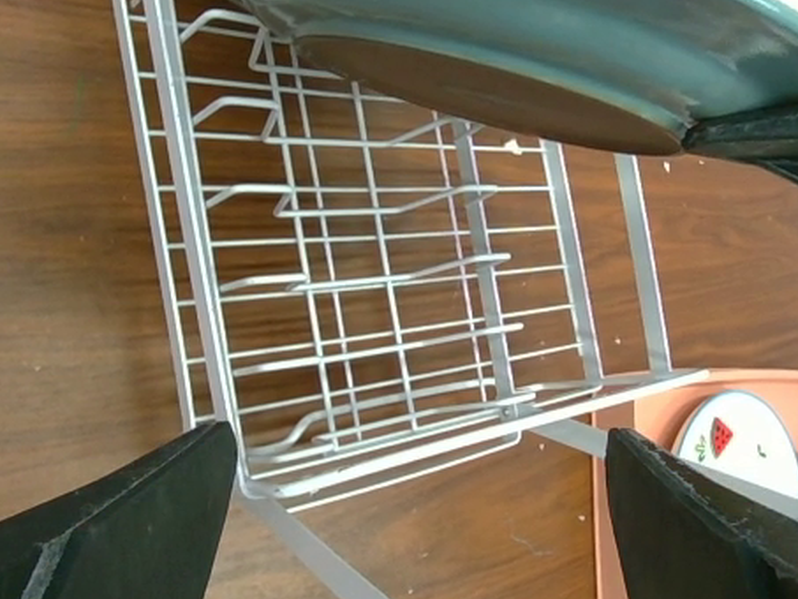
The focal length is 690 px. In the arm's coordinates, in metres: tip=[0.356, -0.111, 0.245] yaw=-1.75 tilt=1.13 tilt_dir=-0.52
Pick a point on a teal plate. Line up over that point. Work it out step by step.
Teal plate: pixel (504, 11)
Spot straight below the gripper: (159, 443)
Offset right in the picture ≈ 0.006 m
Offset up in the picture ≈ 0.091 m
Picture right, in the arm's axes = (cos(yaw), sin(yaw)) = (cos(-1.75), sin(-1.75)) = (-0.178, -0.984)
Picture up, in the arm's axes = (-sin(yaw), cos(yaw)) = (0.984, -0.178)
Move = offset right · picture right + offset up · picture up = 0.006 · (-0.178, -0.984) + 0.091 · (0.984, -0.178) = (0.088, -0.022) m
Goal = tip + move = (0.356, -0.111) + (0.088, -0.022) = (0.444, -0.133) m
Length of the move = √(0.088² + (-0.022)²) = 0.091 m
Already lined up (within 0.02 m)? 0.091 ≥ 0.02, so no
